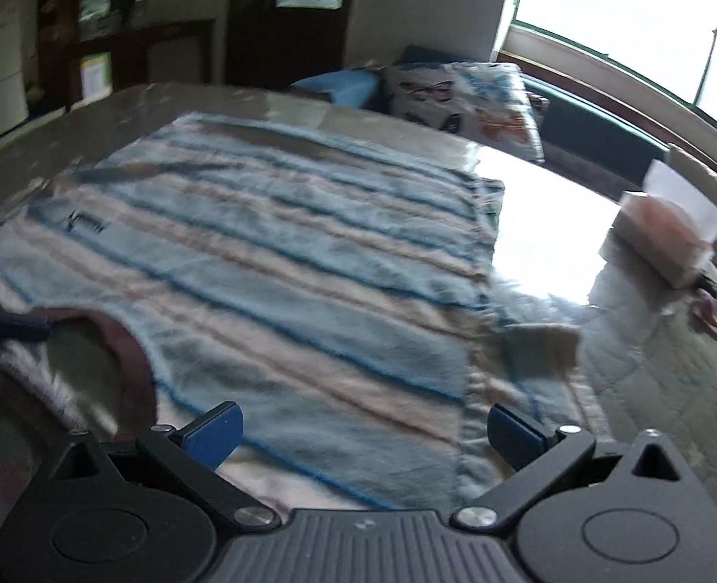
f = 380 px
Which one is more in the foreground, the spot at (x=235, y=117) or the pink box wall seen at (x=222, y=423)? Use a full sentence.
I can't tell, because I don't see any pink box wall.
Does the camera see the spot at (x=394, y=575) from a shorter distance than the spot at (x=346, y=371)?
yes
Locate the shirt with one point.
(x=273, y=287)
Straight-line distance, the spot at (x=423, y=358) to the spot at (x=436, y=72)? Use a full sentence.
From the spot at (x=423, y=358) to the spot at (x=436, y=72) it is 1592 millimetres.
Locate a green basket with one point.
There isn't a green basket in this view.
